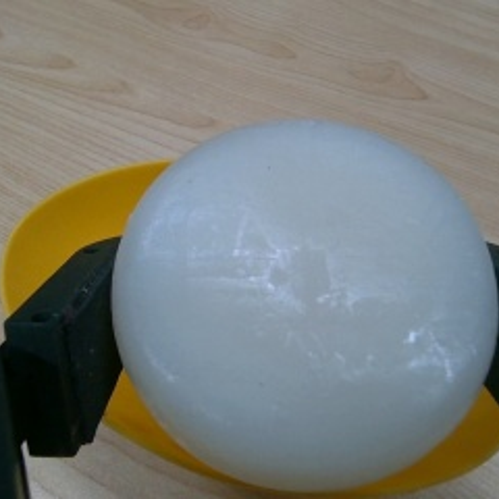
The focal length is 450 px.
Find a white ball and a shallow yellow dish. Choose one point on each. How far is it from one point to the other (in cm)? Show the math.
White ball: pixel (306, 302), depth ~ 6.5 cm
Shallow yellow dish: pixel (80, 217), depth ~ 12.6 cm
Offset in the image plane ~ 5.8 cm
Depth offset = 12.6 - 6.5 = 6.1 cm
Distance = sqrt(offset in the image plane**2 + depth offset**2) = sqrt(5.8**2 + 6.1**2) = 8.4 cm
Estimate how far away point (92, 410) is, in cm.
7.2
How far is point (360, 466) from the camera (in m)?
0.06
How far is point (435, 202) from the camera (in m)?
0.07
